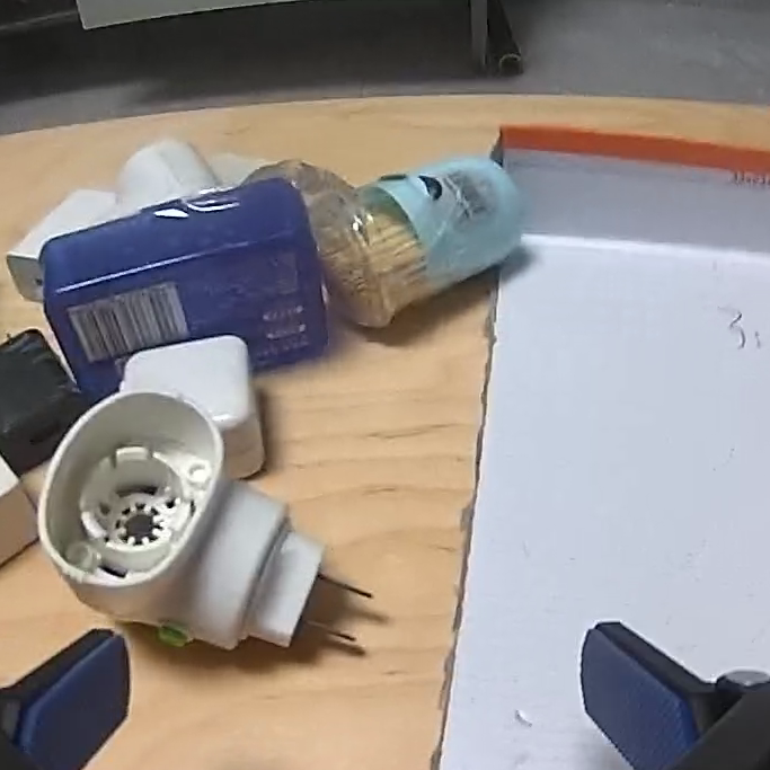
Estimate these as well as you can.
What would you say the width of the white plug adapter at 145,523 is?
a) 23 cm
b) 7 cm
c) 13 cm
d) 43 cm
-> b) 7 cm
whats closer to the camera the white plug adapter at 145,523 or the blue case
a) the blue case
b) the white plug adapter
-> b) the white plug adapter
